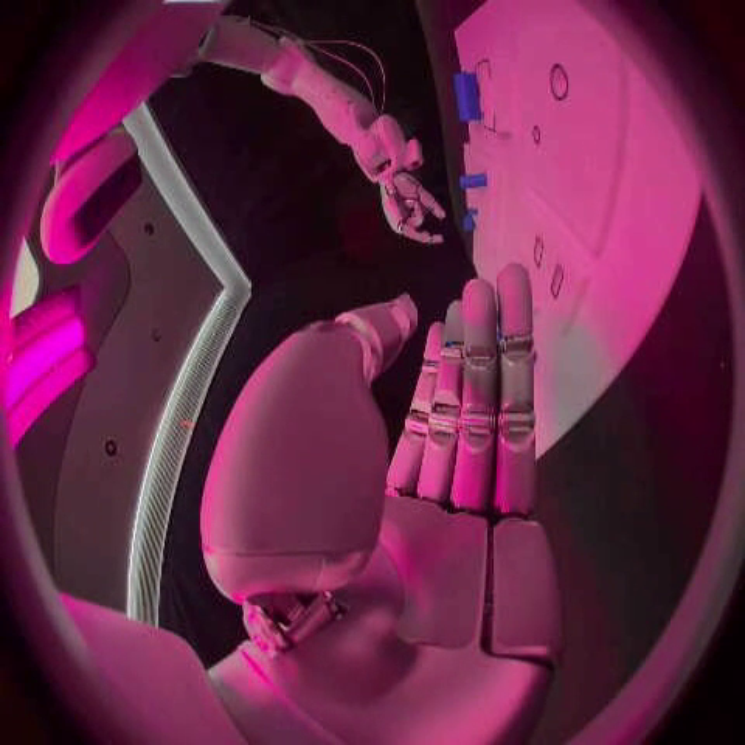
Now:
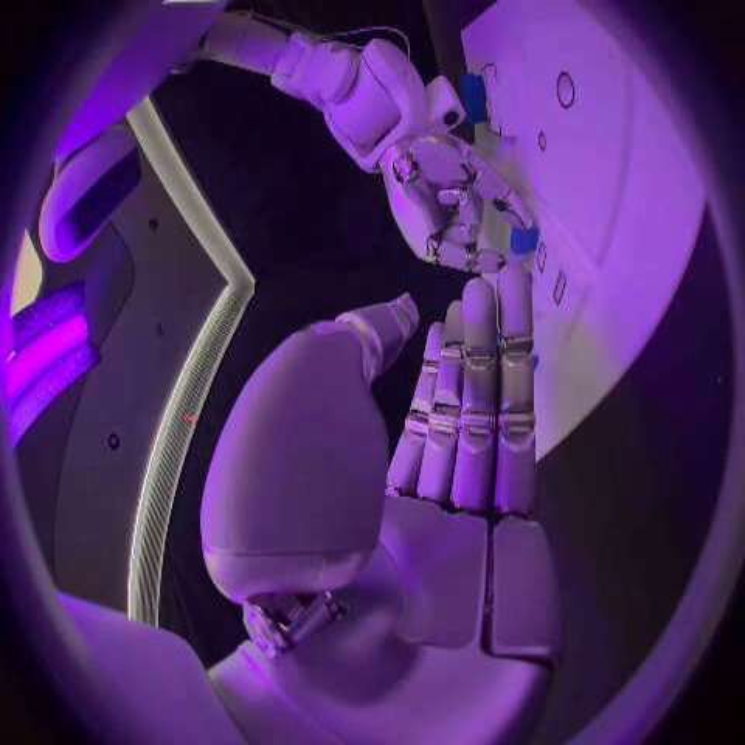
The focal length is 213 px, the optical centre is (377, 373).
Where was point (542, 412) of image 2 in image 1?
[541, 409]
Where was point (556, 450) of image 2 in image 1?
[556, 447]
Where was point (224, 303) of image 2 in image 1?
[221, 306]
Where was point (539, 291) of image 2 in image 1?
[537, 286]
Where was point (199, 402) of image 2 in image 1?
[197, 404]
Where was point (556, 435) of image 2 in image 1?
[556, 432]
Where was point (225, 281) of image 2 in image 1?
[221, 285]
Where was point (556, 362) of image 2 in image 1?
[554, 357]
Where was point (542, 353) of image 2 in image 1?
[540, 348]
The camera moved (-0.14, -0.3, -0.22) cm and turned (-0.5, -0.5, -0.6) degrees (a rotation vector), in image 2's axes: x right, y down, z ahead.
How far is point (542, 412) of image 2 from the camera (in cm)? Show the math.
In image 1: (541, 409)
Lens distortion: too large to triangulate
Depth by eye ≈ 19.8 cm
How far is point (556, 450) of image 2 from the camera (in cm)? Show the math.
In image 1: (556, 447)
Lens distortion: too large to triangulate
Depth by eye ≈ 16.6 cm
